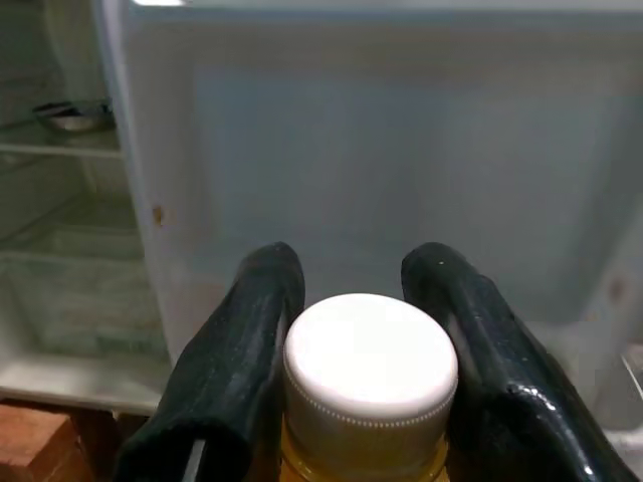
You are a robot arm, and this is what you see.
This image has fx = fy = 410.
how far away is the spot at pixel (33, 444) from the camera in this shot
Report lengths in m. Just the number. 0.674
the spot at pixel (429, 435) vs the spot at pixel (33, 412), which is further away spot at pixel (33, 412)
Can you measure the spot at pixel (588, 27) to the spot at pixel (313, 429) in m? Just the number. 0.235
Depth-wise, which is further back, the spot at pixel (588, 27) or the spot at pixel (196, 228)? spot at pixel (196, 228)
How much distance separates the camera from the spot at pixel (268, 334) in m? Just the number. 0.065
